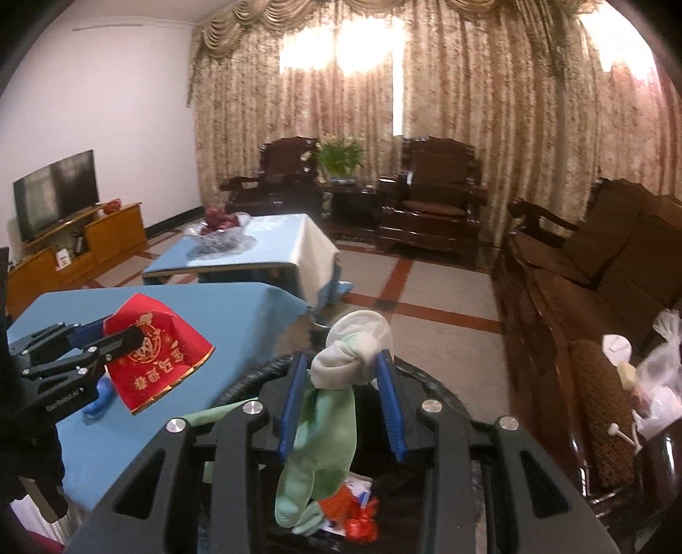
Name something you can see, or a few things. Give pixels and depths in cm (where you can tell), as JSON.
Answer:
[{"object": "red cup", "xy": [158, 354], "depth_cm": 15.7}, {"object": "bin", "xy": [443, 396]}, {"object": "TV cabinet", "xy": [117, 231]}, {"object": "fruit bowl", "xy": [222, 224], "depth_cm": 81.0}, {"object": "brown sofa", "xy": [597, 273]}]

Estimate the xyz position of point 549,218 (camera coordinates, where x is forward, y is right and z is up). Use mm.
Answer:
(1243, 1334, 461)

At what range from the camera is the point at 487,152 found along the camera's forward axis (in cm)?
195.1

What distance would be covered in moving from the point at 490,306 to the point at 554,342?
818mm

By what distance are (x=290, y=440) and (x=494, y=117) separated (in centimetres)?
280.3

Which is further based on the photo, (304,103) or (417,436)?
(304,103)

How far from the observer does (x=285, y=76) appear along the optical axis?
2.26 metres

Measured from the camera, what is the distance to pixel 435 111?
197.7 cm

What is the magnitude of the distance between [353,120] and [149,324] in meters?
2.81

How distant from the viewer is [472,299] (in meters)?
1.45

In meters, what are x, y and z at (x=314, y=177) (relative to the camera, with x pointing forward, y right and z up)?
(2.611, -0.286, 1.203)

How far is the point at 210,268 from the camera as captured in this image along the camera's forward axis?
73.0cm

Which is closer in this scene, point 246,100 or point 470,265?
point 470,265

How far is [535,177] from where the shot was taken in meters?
1.86

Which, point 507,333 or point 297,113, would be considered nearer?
point 507,333

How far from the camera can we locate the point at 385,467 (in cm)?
37.6

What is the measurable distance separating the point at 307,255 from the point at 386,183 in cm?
127.4

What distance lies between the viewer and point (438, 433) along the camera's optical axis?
0.06 metres
